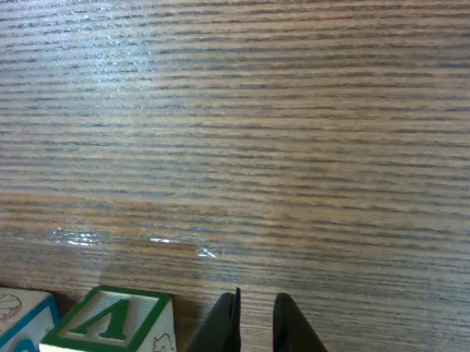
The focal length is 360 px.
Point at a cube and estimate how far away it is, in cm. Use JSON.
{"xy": [110, 340], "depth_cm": 10.2}
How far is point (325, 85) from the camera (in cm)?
9.4
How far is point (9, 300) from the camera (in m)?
0.125
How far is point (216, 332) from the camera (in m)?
0.069
